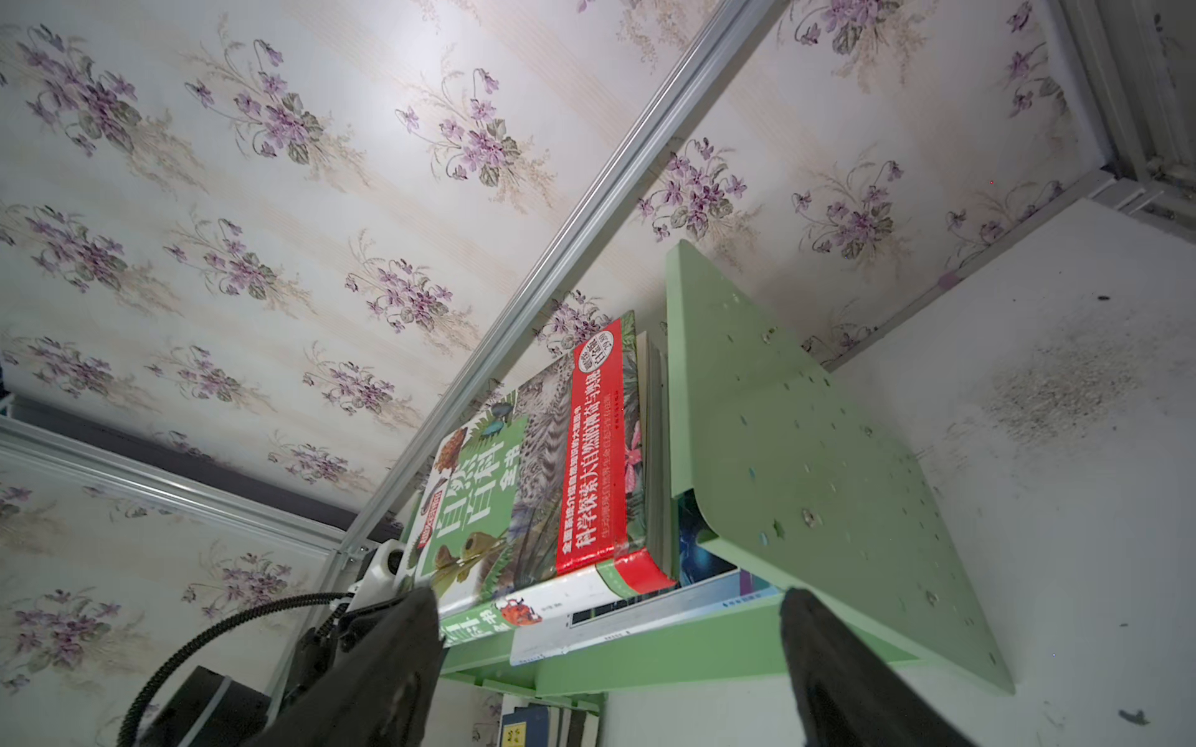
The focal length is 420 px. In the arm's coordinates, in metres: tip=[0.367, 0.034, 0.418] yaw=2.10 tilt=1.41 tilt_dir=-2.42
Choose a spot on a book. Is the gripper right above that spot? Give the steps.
Book: at (537, 538)
Going straight down, the gripper lands: below the picture
Error right in the picture ≈ -0.130 m
Error up in the picture ≈ 0.091 m
Picture right, in the arm's axes = (cos(yaw), sin(yaw)) = (cos(2.10), sin(2.10)) = (-0.505, 0.863)
Picture up, in the arm's axes = (-sin(yaw), cos(yaw)) = (-0.863, -0.505)
Move = error right × picture right + error up × picture up = -0.130 × (-0.505, 0.863) + 0.091 × (-0.863, -0.505) = (-0.013, -0.158) m
Target = tip + move = (0.367, 0.034) + (-0.013, -0.158) = (0.354, -0.124) m
Length of the move = √((-0.013)² + (-0.158)²) = 0.159 m
Lined up (within 0.02 m)? 0.159 ≥ 0.02, so no
